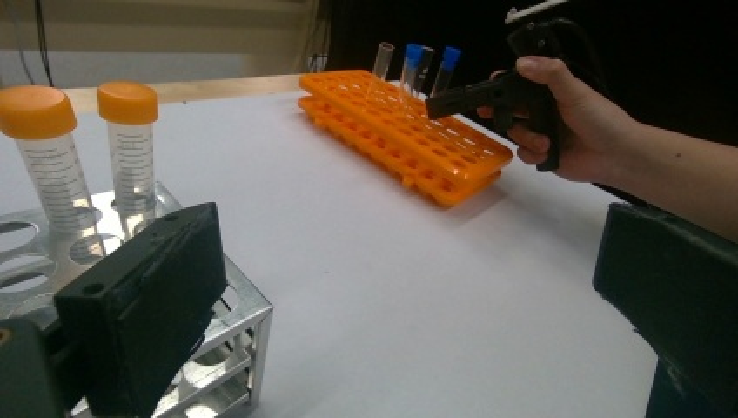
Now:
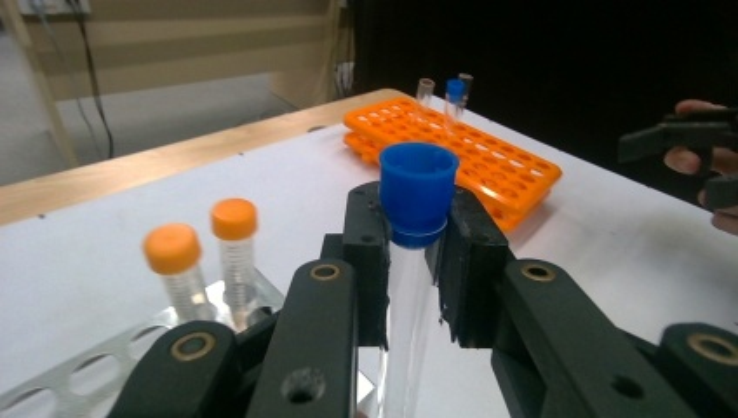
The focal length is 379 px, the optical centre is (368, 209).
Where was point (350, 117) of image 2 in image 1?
[307, 79]
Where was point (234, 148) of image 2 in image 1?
[178, 98]
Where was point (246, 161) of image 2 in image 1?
[189, 109]
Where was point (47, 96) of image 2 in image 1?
out of view
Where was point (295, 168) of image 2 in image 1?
[241, 123]
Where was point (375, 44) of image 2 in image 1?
[350, 37]
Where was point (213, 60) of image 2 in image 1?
[180, 31]
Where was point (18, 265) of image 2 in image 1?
out of view
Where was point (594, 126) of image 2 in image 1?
hidden
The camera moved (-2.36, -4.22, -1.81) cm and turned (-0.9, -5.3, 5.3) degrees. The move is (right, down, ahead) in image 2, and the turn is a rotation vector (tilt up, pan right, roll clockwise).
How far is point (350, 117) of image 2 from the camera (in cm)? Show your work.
Match in image 1: (307, 79)
Lens distortion: small
Without the rotation = (307, 79) rotated by (0.9, 5.3, -5.3) degrees = (330, 78)
Shift in y = 78 − 117 = -39 px
Pixels from centre = 78 − 209 = -131 px
Depth = (focal length × move down − pixels from centre × move ahead) ÷ shift = (379 × (-4.22) − (-131) × (-1.81)) ÷ (-39) = (-1599.38 − 237.11) ÷ (-39) = -1836.49 ÷ (-39) = 47.1 cm
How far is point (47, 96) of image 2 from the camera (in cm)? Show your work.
Match in image 1: out of view, so can't triangulate
Depth ≈ 125.4 cm
